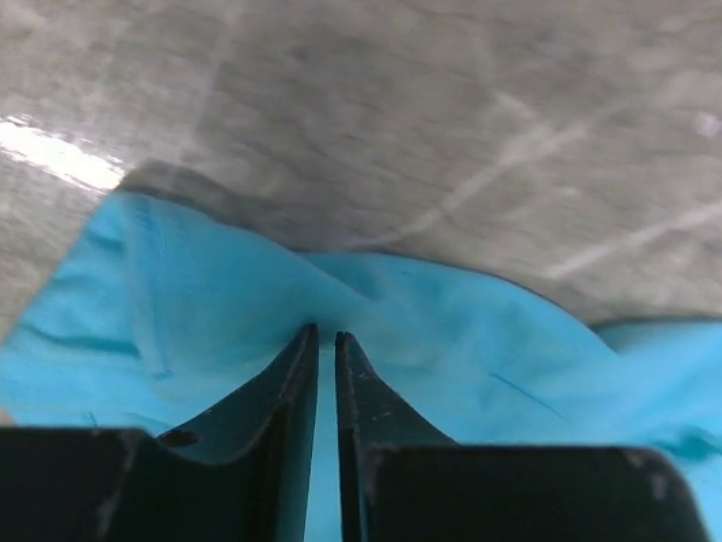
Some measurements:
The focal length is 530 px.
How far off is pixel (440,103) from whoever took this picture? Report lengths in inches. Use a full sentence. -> The distance from the camera to pixel (440,103) is 5.8 inches.
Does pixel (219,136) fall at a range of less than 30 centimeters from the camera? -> yes
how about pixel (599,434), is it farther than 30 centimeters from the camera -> no
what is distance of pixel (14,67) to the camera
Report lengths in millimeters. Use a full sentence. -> The distance between the lens and pixel (14,67) is 122 millimeters.
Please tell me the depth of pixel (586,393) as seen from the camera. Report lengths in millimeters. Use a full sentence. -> Relative to the camera, pixel (586,393) sits at a depth of 188 millimeters.
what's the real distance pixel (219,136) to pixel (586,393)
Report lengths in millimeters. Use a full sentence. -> The segment joining pixel (219,136) and pixel (586,393) has a length of 149 millimeters.
